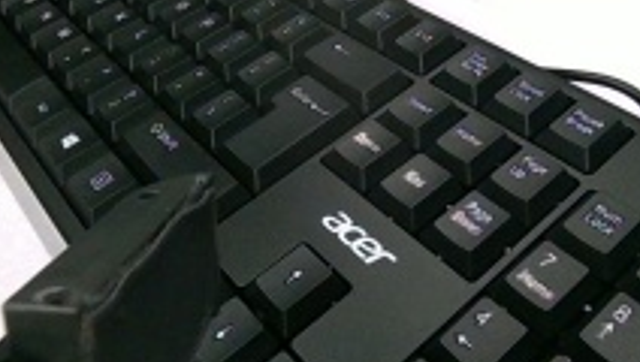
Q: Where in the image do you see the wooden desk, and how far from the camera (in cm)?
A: I can't find the wooden desk in this picture.
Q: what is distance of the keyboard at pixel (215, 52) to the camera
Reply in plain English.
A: Depth: 21.9 centimeters.
